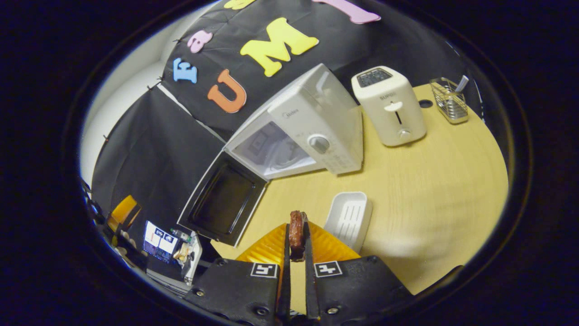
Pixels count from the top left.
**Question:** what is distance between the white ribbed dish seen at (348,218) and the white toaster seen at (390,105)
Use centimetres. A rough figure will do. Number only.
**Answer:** 27

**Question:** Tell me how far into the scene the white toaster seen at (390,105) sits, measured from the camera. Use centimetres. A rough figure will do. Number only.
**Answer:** 21

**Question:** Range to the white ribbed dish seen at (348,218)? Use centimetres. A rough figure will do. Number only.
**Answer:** 26

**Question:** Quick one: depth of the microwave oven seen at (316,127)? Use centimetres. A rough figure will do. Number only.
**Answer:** 25

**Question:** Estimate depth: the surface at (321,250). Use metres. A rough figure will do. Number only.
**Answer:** 0.09

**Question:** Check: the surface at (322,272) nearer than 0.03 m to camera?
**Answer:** No

